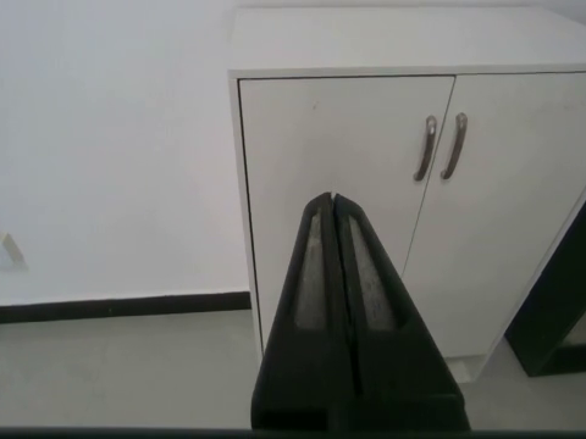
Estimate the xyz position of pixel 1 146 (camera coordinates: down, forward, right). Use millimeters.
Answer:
(-137, 761, -549)

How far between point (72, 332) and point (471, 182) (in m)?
1.050

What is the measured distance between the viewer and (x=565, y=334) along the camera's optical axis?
2.738 ft

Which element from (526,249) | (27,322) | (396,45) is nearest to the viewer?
(396,45)

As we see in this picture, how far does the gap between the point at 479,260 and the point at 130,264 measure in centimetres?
78.3

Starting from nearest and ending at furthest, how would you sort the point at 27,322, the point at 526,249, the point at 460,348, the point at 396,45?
1. the point at 396,45
2. the point at 526,249
3. the point at 460,348
4. the point at 27,322

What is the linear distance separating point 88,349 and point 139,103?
68.2 cm

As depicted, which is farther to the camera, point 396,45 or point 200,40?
point 200,40

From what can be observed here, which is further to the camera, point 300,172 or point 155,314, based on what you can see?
point 155,314

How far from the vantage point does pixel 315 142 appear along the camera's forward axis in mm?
478

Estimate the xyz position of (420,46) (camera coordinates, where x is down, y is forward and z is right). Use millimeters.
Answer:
(-209, 482, 155)

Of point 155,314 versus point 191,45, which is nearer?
point 191,45

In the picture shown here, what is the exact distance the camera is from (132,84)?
704 millimetres

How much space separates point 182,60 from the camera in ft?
2.237

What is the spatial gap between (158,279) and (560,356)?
3.388 ft

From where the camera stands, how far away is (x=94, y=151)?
2.566ft

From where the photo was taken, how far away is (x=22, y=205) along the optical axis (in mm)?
850

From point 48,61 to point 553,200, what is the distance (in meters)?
0.835

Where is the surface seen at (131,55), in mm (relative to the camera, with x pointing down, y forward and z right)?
(-274, 673, -270)

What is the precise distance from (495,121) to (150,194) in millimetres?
666

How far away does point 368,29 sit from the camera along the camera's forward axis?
533 millimetres

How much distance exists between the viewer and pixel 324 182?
1.703ft

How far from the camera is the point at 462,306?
75.4 centimetres
